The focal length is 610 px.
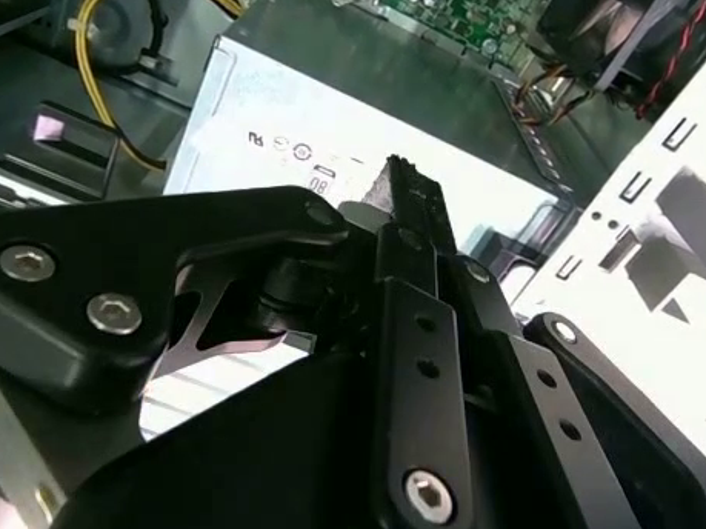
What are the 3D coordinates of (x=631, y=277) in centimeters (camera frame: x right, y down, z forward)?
(19.5, 0.9, 42.3)

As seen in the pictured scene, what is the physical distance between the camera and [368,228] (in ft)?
0.43

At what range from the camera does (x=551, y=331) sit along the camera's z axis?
0.384 ft

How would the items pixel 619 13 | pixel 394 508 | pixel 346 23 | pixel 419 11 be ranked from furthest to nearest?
pixel 419 11 > pixel 346 23 > pixel 619 13 > pixel 394 508

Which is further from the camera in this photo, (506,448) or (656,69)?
(656,69)

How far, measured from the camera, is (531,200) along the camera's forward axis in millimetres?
225

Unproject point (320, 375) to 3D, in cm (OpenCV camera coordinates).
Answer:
(-0.5, 1.6, 8.8)

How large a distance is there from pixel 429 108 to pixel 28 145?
15.2 cm

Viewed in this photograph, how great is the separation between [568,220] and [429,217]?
102 millimetres

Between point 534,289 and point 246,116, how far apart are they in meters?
0.12

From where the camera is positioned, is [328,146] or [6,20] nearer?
[328,146]

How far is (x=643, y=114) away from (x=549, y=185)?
0.04 m

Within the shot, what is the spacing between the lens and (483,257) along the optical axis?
0.769ft

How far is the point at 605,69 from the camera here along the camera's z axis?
0.20 metres

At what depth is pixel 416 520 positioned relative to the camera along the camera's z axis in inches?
2.43

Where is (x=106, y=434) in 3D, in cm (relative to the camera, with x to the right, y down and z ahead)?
(-3.0, 2.1, 7.5)

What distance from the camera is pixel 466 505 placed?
6.7 cm

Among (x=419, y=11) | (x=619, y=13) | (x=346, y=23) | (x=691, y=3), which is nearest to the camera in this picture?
(x=691, y=3)

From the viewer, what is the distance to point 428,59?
0.31 m

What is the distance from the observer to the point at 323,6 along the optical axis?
0.29 m

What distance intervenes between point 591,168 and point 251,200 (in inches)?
7.20

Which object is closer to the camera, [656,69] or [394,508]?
[394,508]

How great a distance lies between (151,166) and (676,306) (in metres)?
0.35
